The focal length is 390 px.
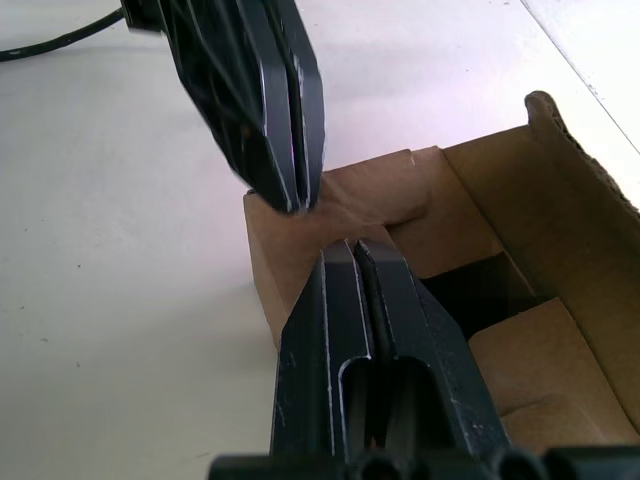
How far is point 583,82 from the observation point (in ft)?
0.813

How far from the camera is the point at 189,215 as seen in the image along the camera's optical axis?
162mm

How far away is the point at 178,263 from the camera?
0.151 metres

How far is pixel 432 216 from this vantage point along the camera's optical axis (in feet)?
0.381

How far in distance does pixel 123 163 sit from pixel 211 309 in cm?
7.9

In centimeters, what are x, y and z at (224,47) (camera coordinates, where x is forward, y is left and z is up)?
(8.6, 2.1, 4.3)

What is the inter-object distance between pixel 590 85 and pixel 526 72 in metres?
0.044

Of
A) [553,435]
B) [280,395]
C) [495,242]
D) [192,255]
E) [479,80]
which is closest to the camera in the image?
[280,395]

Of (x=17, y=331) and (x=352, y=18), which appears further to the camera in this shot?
(x=352, y=18)

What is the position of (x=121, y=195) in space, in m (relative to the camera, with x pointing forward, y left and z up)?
(0.161, 0.083, 0.019)

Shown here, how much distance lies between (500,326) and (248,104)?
0.080m

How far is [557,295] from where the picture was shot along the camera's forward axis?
9.8 centimetres

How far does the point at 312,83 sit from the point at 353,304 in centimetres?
5.5

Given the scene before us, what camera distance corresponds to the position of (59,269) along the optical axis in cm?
14.3

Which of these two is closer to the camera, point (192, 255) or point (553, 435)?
point (553, 435)

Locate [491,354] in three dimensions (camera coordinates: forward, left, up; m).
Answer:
(0.091, -0.040, -0.027)

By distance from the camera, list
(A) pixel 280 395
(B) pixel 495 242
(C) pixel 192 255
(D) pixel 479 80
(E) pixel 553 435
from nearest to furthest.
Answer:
(A) pixel 280 395
(E) pixel 553 435
(B) pixel 495 242
(C) pixel 192 255
(D) pixel 479 80

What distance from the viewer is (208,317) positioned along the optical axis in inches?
5.57

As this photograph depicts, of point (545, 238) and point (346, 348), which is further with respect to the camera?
point (545, 238)

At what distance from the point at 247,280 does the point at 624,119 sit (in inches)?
9.76

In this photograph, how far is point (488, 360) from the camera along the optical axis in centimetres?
8.9

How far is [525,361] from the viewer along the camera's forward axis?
8.9cm

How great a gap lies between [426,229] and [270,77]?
60 mm
